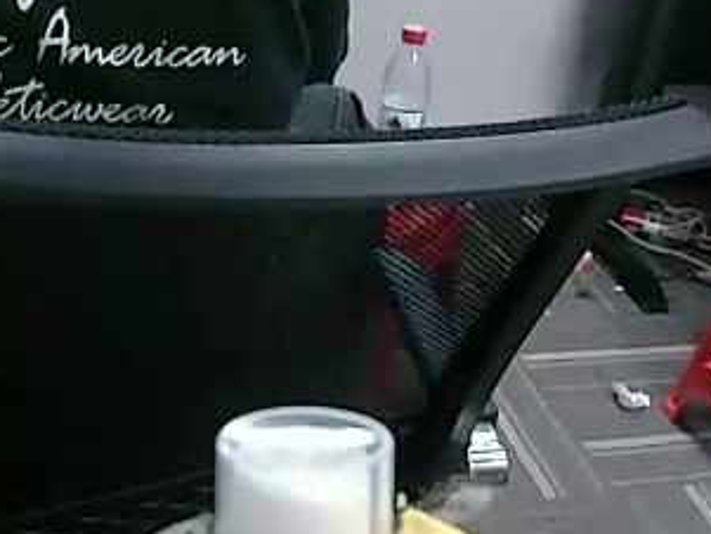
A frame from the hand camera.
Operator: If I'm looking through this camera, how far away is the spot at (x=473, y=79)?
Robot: I'd say 2140 millimeters.
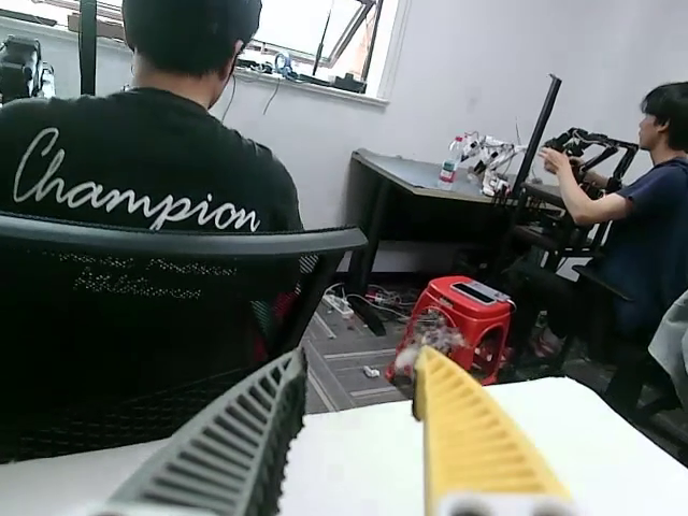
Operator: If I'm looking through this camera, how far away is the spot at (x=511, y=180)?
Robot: I'd say 2149 millimeters.
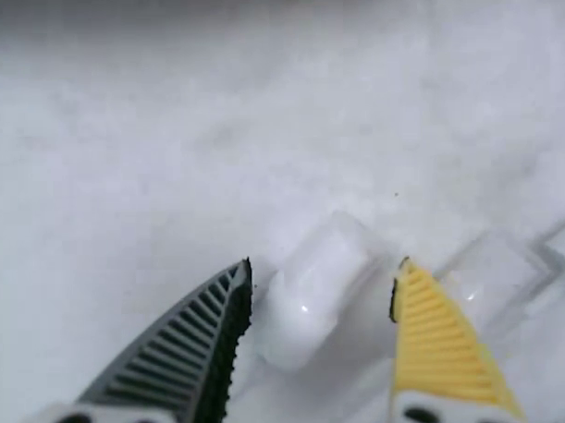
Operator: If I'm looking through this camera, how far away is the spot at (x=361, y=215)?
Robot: I'd say 128 millimeters.
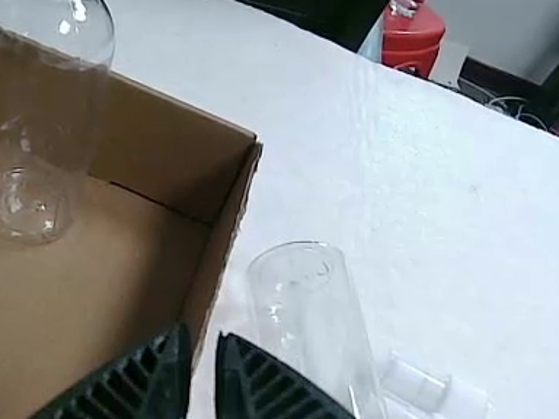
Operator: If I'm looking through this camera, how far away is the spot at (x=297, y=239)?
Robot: I'd say 307 millimeters.
